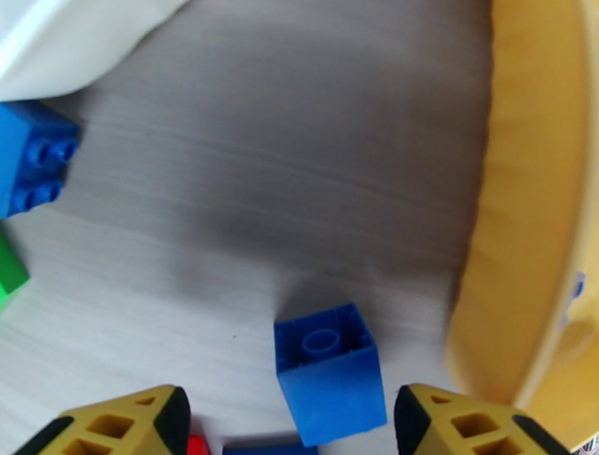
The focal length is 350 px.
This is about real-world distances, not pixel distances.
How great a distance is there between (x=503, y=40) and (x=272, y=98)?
3.43 inches

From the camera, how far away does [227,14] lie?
94 mm

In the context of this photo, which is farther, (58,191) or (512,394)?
(58,191)

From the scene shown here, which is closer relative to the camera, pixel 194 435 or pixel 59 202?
pixel 59 202

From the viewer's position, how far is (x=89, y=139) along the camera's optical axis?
100 mm

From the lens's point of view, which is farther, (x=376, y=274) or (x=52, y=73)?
(x=376, y=274)

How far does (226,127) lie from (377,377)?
3.55 inches

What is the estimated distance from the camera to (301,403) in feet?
0.304

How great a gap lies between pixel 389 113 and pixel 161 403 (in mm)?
110

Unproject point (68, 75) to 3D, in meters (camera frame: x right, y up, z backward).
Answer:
(-0.064, 0.042, -0.070)

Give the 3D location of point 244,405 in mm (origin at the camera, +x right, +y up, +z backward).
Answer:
(-23, -76, -131)

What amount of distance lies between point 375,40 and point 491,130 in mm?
53

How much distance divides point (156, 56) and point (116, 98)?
0.063ft

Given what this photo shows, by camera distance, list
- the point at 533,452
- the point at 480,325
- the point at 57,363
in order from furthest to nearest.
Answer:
the point at 57,363, the point at 480,325, the point at 533,452

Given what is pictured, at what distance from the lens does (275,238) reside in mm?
114

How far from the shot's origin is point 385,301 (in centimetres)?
12.3

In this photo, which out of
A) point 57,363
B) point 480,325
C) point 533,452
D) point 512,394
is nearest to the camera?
point 533,452

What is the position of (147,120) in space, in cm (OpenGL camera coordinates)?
(-5.0, 3.5, -10.1)

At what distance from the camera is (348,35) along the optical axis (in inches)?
3.91

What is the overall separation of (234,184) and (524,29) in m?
0.111

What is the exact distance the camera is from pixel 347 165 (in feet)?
0.360

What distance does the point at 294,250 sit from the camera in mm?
116

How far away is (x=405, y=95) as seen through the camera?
105 millimetres
